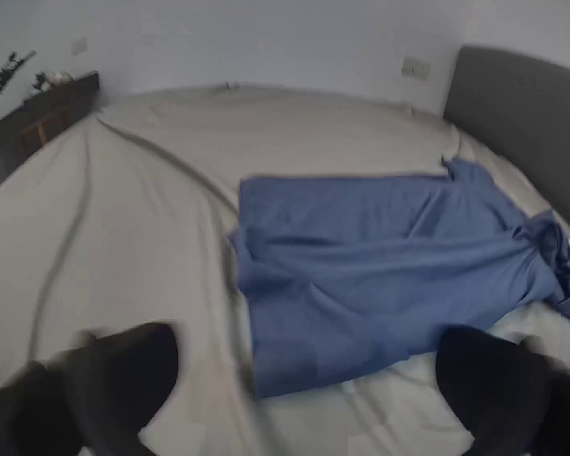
Prompt: What distance separates pixel (378,298) from the camera? In centimeters, please. Return JSON.
Response: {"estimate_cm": 22.4}

Prompt: Between pixel (219,366) and pixel (318,348), what's the distance? In centimeters, please. Return JSON.
Response: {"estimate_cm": 8.8}

Prompt: the depth at pixel (146,320)? In centimeters, please. Return JSON.
Response: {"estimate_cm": 19.9}

Prompt: Please report the distance between the lens and pixel (383,275). In centimeters, please. Return JSON.
Response: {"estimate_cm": 24.5}

Prompt: Please estimate how far pixel (363,121) lies from pixel (383,275). In centimeters, please. Return JSON.
Response: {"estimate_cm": 63.3}

Prompt: Depth of pixel (425,81) from the viewer? In centimeters, please. Return JSON.
Response: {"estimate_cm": 98.8}

Prompt: Distance of pixel (318,348) from the lens? In centimeters, please. Return JSON.
Response: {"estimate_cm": 18.6}

Prompt: Where along the depth axis is pixel (219,366), counting from the camera? In centimeters, please. Return JSON.
Response: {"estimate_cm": 17.6}

